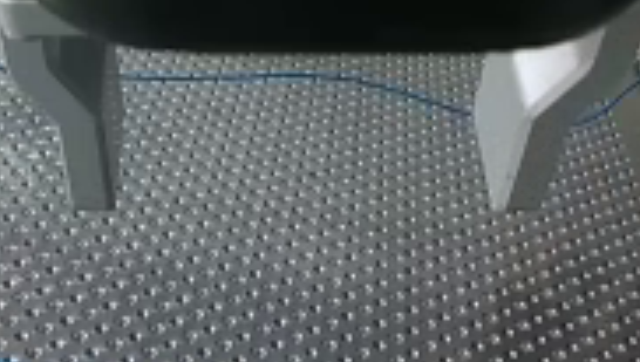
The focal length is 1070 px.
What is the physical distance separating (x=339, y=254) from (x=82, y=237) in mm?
168

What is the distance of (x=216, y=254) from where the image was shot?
67.9 cm

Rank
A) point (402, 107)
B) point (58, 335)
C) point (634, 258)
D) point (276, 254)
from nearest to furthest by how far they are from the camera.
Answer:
1. point (58, 335)
2. point (276, 254)
3. point (634, 258)
4. point (402, 107)

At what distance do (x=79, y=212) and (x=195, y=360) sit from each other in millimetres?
143

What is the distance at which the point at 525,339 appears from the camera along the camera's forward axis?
681 mm

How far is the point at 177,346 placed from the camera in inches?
23.69

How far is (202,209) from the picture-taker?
71.6 cm

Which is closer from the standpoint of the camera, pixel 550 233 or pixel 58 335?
pixel 58 335

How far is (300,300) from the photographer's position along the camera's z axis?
660 mm

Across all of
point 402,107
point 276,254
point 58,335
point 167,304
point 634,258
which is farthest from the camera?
point 402,107

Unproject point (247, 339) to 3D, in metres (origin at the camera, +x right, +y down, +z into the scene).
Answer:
(-0.042, 0.091, 0.619)

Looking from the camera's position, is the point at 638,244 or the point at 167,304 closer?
the point at 167,304

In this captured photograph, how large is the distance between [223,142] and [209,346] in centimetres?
22.2

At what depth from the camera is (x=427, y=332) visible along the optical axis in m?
0.663

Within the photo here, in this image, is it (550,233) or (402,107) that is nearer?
(550,233)

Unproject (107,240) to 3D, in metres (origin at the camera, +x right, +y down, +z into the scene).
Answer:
(-0.133, 0.038, 0.664)

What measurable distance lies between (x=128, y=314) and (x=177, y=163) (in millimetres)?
168

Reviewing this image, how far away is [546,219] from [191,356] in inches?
12.66

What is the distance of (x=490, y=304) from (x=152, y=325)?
224mm

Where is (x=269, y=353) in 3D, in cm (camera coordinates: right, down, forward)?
(-2.9, 9.8, 61.4)

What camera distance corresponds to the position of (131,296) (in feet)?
2.055

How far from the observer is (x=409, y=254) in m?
0.727

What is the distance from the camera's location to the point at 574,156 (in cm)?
89.3
